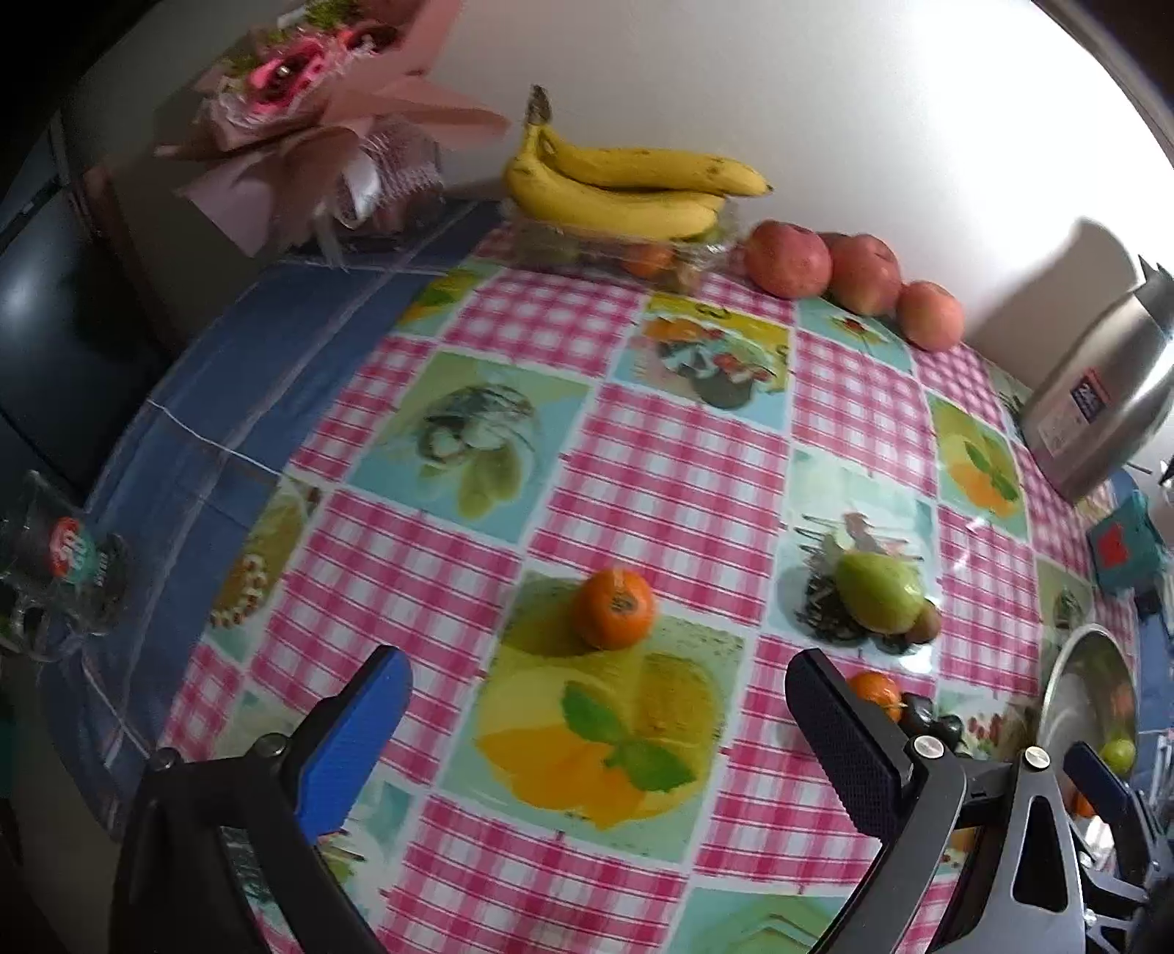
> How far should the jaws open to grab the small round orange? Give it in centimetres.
3.7
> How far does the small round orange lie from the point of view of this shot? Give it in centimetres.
18.2
